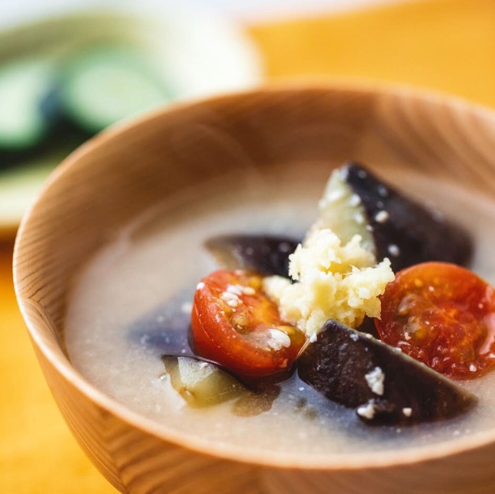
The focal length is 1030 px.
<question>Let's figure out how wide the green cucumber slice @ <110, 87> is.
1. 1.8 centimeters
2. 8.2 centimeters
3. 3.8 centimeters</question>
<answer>3. 3.8 centimeters</answer>
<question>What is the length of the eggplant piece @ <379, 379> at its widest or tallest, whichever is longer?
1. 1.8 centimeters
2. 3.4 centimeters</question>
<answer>2. 3.4 centimeters</answer>
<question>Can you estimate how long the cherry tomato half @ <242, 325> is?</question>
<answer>2.6 centimeters</answer>
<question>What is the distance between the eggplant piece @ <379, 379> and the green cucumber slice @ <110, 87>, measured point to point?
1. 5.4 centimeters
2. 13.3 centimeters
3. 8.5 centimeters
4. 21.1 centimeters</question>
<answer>4. 21.1 centimeters</answer>
